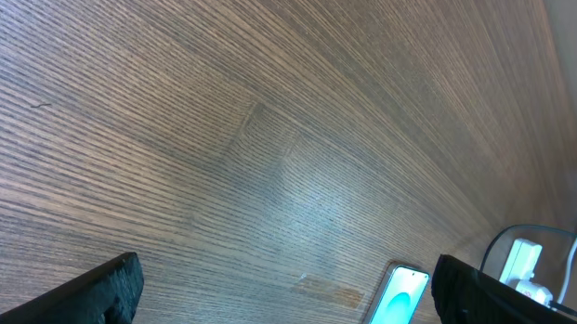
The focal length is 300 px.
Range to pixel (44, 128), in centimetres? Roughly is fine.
13
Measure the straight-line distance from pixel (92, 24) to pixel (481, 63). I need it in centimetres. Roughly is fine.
33
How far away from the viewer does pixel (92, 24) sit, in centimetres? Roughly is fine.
13
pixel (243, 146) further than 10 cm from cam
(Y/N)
Y.
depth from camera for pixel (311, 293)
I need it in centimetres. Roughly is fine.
24
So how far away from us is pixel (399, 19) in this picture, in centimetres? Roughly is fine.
23
